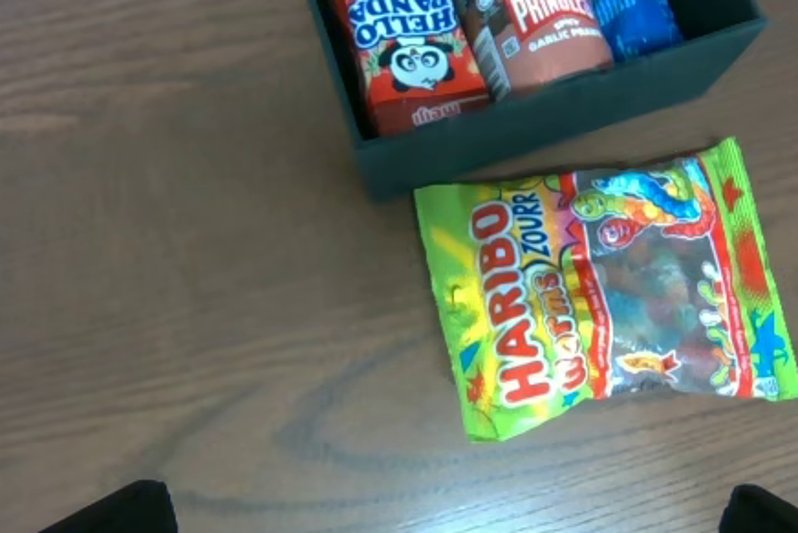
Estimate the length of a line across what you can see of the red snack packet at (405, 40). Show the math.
Actual size ≈ 5.4 cm
Edge pixels: (357, 56), (458, 23)
Size in pixels = √((458 - 357)² + (56 - 23)²) = 106 px
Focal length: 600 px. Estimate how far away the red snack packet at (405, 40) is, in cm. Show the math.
Depth = focal length · actual size / size in pixels = 600 · 5.4 / 106 = 30.6 cm
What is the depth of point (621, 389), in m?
0.304
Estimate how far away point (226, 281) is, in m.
0.337
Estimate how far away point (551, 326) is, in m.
0.293
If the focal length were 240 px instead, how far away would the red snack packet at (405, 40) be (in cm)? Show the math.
Depth = focal length · actual size / size in pixels = 240 · 5.4 / 106 = 12.2 cm
